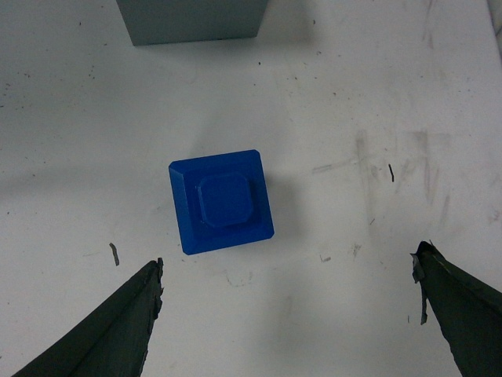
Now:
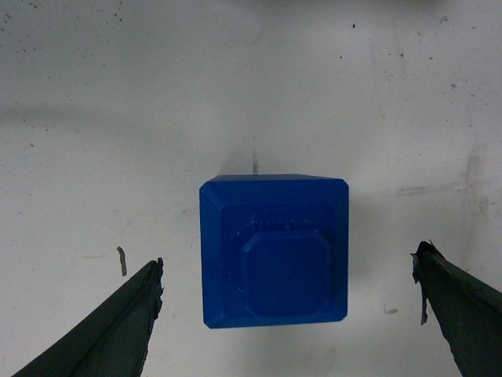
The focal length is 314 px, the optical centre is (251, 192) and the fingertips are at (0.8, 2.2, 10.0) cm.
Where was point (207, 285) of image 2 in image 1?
[181, 223]
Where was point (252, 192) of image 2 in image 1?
[201, 162]
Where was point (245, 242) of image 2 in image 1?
[199, 183]
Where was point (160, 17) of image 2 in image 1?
[122, 73]
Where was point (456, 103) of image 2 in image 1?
[339, 105]
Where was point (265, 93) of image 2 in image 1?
[205, 114]
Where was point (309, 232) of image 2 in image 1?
[234, 172]
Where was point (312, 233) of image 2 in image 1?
[236, 172]
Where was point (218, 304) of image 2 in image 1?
[190, 234]
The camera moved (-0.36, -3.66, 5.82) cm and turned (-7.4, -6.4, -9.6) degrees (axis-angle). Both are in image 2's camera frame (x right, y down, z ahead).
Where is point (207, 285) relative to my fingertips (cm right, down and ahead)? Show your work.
Match in image 1: (181, 223)
Lens distortion: small
With the camera's turn undone = (181, 223) rotated by (7.4, 6.4, 9.6) degrees = (216, 173)
Parallax in y = 173 - 285 = -112 px
Pixels from centre = 173 - 192 = -19 px
Depth = (focal length * move down - pixels from centre * move ahead) / parallax = (314 * (-3.66) - (-19) * 5.82) / (-112) = (-1149.24 - (-110.58)) / (-112) = -1038.66 / (-112) = 9.3 cm
Right of the camera = (x - centre x) * depth / focal length = (207 - 251) * 9.3 / 314 = -1.3 cm
Down from the camera = (y - centre y) * depth / focal length = (285 - 192) * 9.3 / 314 = 2.8 cm
Offset = (right, down, depth) - fingertips = (-1.3, 2.8, 9.3) - (0.8, 2.2, 10.0) = (-2.1, 0.6, -0.7) cm
Between the fingers? maybe
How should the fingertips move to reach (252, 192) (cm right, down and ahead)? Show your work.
Match in image 1: (201, 162)
Lens distortion: small
With the camera's turn undone = (201, 162) rotated by (7.4, 6.4, 9.6) degrees = (245, 116)
Parallax in y = 116 - 192 = -76 px
Pixels from centre = 116 - 192 = -76 px
Depth = (focal length * move down - pixels from centre * move ahead) / parallax = (314 * (-3.66) - (-76) * 5.82) / (-76) = (-1149.24 - (-442.32)) / (-76) = -706.92 / (-76) = 9.3 cm
Right of the camera = (x - centre x) * depth / focal length = (252 - 251) * 9.3 / 314 = 0.0 cm
Down from the camera = (y - centre y) * depth / focal length = (192 - 192) * 9.3 / 314 = 0.0 cm
Offset = (right, down, depth) - fingertips = (0.0, 0.0, 9.3) - (0.8, 2.2, 10.0) = (-0.8, -2.2, -0.7) cm
Between the fingers? no
